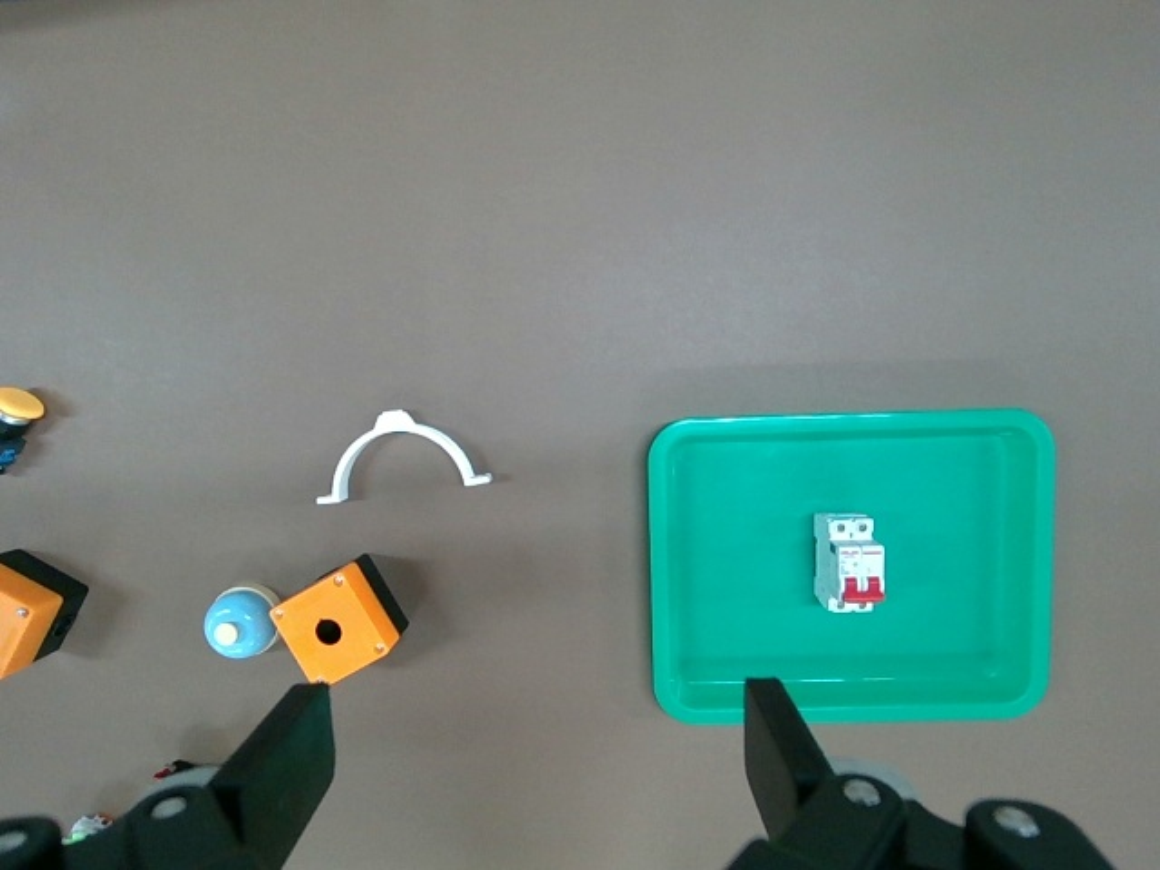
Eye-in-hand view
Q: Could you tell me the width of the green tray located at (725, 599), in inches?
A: 13.1 inches.
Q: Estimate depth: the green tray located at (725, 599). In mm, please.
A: 617 millimeters.
